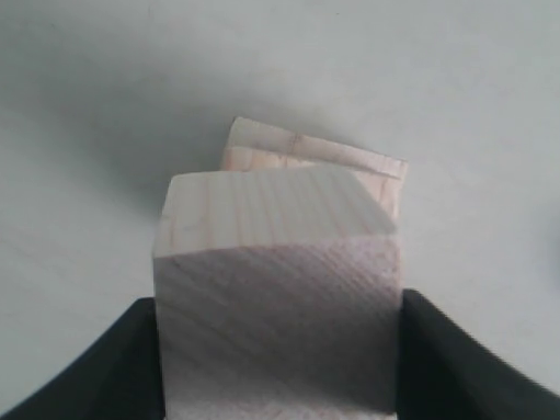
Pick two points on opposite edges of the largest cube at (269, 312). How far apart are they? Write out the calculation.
Real size ≈ 4.8 cm
Opposite edges: (157, 320), (400, 303)
Size in pixels = √((400 - 157)² + (320 - 303)²) = 244 px
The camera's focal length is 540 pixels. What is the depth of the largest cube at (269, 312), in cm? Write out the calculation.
Distance from the camera = focal length × real size / size in pixels = 540 × 4.8 / 244 = 10.6 cm
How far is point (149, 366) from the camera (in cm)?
10.7
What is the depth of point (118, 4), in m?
0.321
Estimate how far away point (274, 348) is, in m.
0.107
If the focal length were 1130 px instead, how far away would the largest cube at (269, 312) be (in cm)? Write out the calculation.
Distance from the camera = focal length × real size / size in pixels = 1130 × 4.8 / 244 = 22.2 cm
